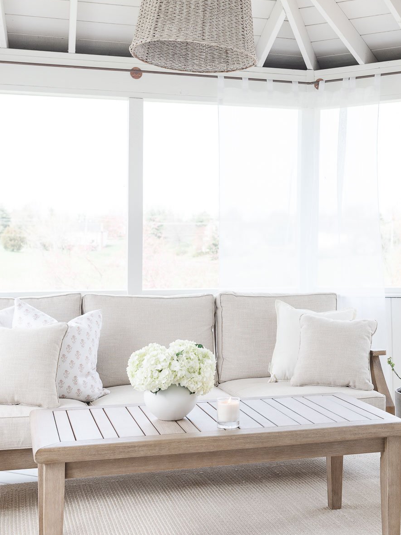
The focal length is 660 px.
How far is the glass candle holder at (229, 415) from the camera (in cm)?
252.0
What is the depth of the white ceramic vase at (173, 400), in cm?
260.7
